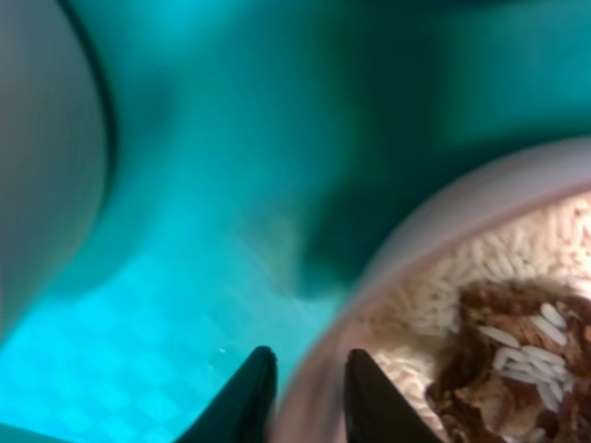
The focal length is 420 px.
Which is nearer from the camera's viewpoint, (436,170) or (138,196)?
(436,170)

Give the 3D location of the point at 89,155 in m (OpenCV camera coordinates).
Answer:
(-0.047, -0.015, 0.097)

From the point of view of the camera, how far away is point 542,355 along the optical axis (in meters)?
0.092

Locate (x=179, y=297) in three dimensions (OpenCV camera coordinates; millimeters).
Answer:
(-33, 22, 122)

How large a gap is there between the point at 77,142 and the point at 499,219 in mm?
89

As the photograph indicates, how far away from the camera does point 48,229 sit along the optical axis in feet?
0.276

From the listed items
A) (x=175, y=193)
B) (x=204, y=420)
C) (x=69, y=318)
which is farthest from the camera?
(x=69, y=318)

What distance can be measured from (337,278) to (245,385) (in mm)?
41

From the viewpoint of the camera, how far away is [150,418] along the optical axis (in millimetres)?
148

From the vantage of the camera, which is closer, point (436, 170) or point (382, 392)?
point (382, 392)

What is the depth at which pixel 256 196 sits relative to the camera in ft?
0.339

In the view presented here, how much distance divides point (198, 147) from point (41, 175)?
34mm

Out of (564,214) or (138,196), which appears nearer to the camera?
(564,214)

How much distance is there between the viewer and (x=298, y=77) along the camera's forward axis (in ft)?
0.294

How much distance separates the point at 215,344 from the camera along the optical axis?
0.127 meters

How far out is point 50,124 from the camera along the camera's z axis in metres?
0.080

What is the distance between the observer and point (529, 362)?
9.3 centimetres

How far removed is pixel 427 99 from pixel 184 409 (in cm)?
12.2

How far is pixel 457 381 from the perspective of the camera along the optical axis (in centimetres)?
9.7

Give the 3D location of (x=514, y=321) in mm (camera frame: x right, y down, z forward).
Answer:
(48, 22, 90)

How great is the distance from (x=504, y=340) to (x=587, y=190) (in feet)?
0.120

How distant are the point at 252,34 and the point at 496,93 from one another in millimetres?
51

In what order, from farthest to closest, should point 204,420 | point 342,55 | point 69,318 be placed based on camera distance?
point 69,318, point 342,55, point 204,420
